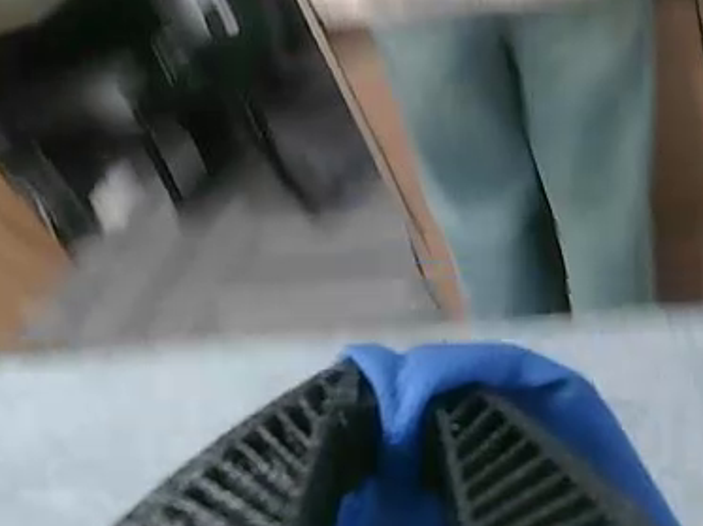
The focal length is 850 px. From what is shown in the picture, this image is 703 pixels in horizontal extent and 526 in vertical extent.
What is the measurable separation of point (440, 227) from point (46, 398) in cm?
58.7

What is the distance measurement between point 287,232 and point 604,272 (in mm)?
1032

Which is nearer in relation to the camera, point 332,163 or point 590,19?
point 590,19

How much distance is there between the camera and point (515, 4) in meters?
0.846

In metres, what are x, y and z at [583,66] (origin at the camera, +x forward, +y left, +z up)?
(0.877, -0.243, 0.206)

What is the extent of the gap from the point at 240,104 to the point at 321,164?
0.278 m

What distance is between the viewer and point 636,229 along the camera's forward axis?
102.2 centimetres

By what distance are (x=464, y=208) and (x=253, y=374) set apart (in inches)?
21.08

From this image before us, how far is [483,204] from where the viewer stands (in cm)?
105.6

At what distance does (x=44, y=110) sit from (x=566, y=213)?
150.4 cm

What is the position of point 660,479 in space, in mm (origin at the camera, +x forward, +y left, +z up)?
(414, -152, -107)

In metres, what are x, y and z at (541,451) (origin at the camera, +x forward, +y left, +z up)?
(0.104, -0.023, -0.023)

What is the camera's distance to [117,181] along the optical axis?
2237 millimetres

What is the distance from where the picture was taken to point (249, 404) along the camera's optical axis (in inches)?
22.84

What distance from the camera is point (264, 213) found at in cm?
207.6

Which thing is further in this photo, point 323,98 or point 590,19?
point 323,98

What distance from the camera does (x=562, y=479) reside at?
9.9cm

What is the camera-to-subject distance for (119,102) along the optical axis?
207.7cm

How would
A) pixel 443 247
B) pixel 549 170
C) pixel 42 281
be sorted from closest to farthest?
pixel 549 170 < pixel 443 247 < pixel 42 281

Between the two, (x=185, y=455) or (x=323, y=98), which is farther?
(x=323, y=98)

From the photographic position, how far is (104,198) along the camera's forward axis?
223.6 cm

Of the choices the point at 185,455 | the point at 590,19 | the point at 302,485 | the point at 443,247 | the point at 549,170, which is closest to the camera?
the point at 302,485

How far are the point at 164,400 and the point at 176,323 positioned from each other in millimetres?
1311
